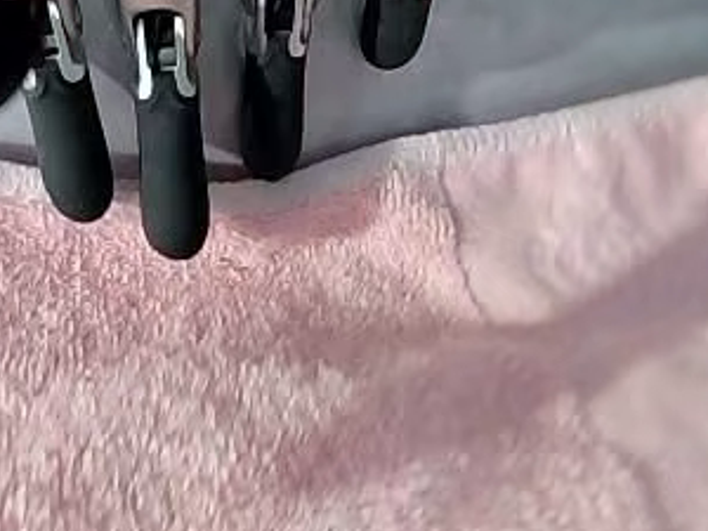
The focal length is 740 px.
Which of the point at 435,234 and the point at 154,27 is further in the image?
the point at 435,234

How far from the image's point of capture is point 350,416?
153mm

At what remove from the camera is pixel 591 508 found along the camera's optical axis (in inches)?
6.16

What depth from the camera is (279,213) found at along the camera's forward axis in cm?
16.3

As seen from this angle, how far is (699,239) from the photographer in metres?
0.194

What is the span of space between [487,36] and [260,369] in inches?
3.51

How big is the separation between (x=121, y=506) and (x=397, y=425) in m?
0.056

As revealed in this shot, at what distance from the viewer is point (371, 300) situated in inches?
6.48

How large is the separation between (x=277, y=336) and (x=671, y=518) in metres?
0.084

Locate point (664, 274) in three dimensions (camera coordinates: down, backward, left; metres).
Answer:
(0.002, -0.190, -0.070)

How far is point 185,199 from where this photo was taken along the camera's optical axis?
0.136 meters

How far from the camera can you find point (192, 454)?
0.141 m

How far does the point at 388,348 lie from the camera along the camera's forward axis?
0.160 metres

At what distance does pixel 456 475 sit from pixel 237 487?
4.3 cm

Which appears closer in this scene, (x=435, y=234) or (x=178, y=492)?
(x=178, y=492)

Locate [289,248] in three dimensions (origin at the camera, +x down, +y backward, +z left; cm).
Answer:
(-0.4, -16.2, 1.4)

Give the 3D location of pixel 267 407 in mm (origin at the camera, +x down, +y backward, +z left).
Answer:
(28, -148, 17)

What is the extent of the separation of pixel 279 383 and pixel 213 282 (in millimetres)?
25

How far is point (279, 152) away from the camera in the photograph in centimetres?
15.7

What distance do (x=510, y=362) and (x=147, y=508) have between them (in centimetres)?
8.1
